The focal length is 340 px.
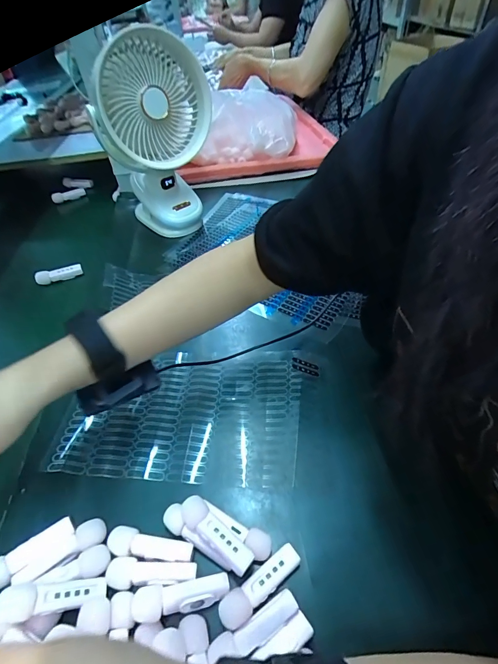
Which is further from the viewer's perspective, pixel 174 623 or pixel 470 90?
pixel 174 623

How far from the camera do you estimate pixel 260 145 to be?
2.282 ft

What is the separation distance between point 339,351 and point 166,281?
0.704ft

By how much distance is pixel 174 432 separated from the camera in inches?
13.14

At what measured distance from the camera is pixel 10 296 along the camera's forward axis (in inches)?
19.91

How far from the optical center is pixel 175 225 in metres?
0.567

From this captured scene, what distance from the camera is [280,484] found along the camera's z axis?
298 millimetres

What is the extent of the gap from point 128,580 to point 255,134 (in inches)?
29.16

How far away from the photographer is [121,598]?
0.775 feet

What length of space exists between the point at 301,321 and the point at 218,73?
122.5 cm

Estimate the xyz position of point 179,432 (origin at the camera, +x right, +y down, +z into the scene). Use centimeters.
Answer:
(-6.8, 9.7, 33.4)

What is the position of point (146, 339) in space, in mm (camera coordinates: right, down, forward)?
(-84, 7, 284)

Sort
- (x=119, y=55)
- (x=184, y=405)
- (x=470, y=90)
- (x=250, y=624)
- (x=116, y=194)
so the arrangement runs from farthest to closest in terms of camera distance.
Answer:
(x=116, y=194) → (x=119, y=55) → (x=184, y=405) → (x=250, y=624) → (x=470, y=90)

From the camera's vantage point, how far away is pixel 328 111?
1.073 metres

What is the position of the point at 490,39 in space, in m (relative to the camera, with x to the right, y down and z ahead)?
(0.118, -0.143, 0.168)

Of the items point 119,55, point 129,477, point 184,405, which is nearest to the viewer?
point 129,477

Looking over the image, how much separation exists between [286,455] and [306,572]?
0.284 feet

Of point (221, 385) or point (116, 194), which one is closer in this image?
point (221, 385)

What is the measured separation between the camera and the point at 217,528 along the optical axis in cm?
25.2

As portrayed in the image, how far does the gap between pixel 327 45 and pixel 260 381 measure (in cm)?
92.0

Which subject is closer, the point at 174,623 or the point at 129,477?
the point at 174,623

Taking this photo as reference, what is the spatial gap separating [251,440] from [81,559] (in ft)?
0.516

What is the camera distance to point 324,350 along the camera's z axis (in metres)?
0.402
